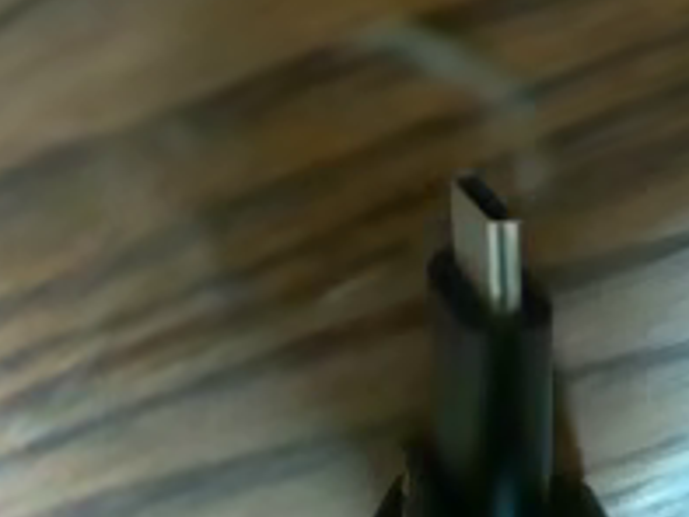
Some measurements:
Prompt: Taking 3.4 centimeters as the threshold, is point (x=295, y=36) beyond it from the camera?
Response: yes

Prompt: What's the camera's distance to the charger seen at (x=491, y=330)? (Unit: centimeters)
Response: about 8.7 centimeters

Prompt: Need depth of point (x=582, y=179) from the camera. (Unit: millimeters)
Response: about 83 millimeters

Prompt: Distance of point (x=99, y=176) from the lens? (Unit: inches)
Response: about 3.5 inches

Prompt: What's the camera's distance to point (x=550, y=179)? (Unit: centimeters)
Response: about 8.3 centimeters

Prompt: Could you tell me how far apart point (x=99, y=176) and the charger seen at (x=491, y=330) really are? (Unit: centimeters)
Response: about 3.2 centimeters

